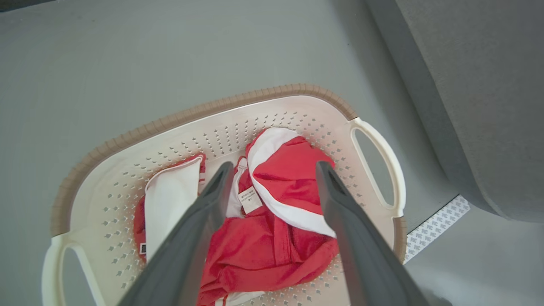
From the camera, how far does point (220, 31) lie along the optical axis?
13.17 inches

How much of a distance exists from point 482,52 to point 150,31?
1.473ft

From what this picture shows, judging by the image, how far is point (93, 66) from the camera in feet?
0.925

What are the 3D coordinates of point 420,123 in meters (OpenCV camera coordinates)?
(0.271, -0.072, 0.369)

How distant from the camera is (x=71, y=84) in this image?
271 mm

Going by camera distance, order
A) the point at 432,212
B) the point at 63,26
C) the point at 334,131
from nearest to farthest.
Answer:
1. the point at 334,131
2. the point at 63,26
3. the point at 432,212

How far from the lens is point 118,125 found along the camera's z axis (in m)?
0.283

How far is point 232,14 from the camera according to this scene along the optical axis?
342 mm

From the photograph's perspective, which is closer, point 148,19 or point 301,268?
point 301,268

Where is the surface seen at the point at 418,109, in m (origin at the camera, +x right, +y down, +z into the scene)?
(0.232, -0.083, 0.320)

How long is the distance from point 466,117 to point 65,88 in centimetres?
54.8

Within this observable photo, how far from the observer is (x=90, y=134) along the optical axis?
0.894 feet

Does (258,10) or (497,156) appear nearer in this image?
(497,156)

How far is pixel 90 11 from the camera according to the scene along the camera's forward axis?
287mm

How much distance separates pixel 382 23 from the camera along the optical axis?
1.025 feet

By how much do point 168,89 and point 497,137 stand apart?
448 mm

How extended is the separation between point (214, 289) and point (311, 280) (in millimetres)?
109
